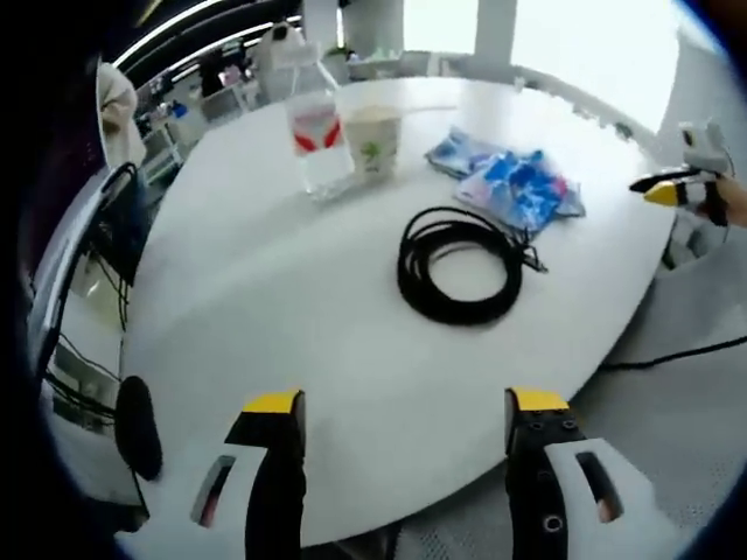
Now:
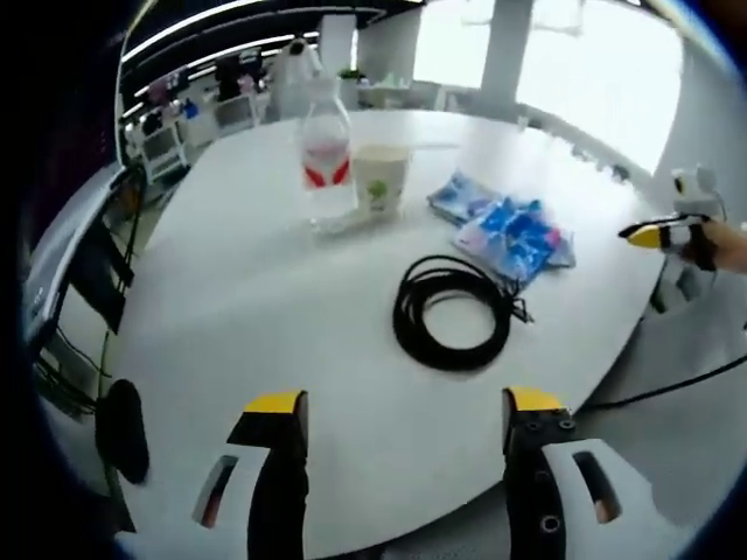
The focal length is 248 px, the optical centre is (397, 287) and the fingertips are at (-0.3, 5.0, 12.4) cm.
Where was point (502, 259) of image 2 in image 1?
[509, 210]
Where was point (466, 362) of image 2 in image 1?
[478, 314]
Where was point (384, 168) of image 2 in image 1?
[376, 128]
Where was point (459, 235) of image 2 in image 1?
[461, 187]
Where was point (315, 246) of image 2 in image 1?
[313, 213]
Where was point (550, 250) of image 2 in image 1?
[557, 200]
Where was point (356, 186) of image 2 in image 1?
[349, 149]
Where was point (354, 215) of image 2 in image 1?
[350, 178]
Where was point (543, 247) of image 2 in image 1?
[550, 197]
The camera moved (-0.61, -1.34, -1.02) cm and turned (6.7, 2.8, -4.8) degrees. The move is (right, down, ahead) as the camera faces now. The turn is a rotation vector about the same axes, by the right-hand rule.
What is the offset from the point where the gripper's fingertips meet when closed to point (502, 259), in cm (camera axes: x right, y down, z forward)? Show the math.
Match in image 1: (509, 210)
Lens distortion: too large to triangulate
Estimated depth ≈ 24.1 cm
Right of the camera ≈ 10.9 cm
Down from the camera ≈ -2.9 cm
From the fingertips = (right, down, depth) - fingertips = (10.9, -2.9, 24.1) - (-0.3, 5.0, 12.4) = (11.2, -7.9, 11.7) cm
Between the fingers? no
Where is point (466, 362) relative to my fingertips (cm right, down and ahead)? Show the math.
Match in image 1: (478, 314)
Lens distortion: too large to triangulate
Estimated depth ≈ 18.2 cm
Right of the camera ≈ 5.3 cm
Down from the camera ≈ 5.8 cm
From the fingertips = (right, down, depth) - fingertips = (5.3, 5.8, 18.2) - (-0.3, 5.0, 12.4) = (5.6, 0.8, 5.8) cm
Between the fingers? no
